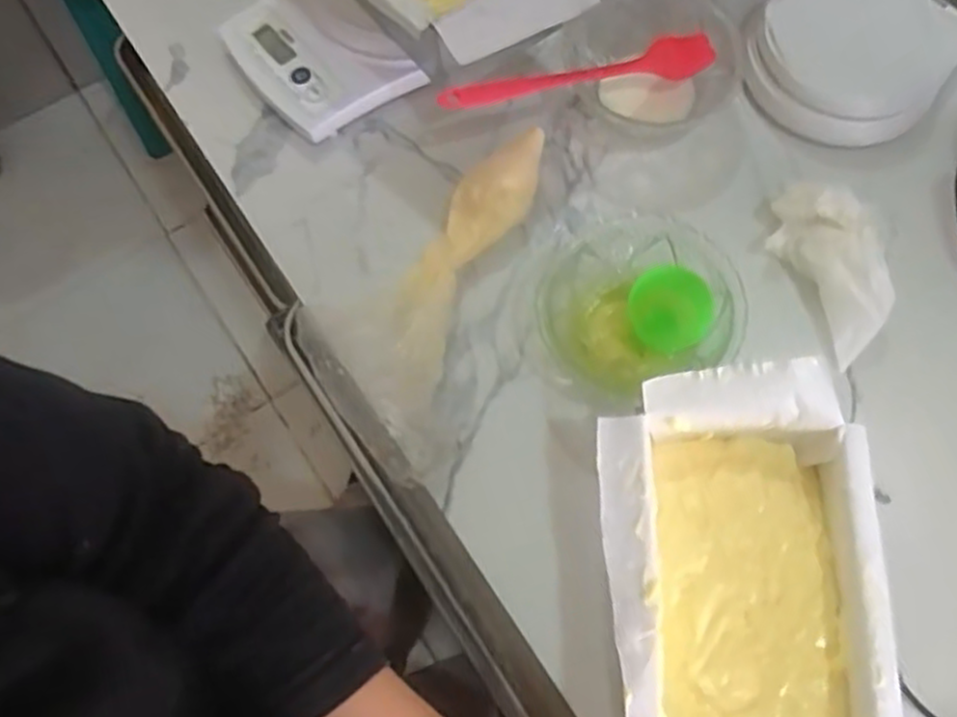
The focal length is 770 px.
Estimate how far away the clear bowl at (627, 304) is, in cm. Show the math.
Edge pixels: (536, 316), (745, 316)
Actual span ≈ 13.3 cm
Span in the image = 745 − 536 = 209 px
Distance = focal length × actual span / span in the image = 770 × 13.3 / 209 = 49.0 cm
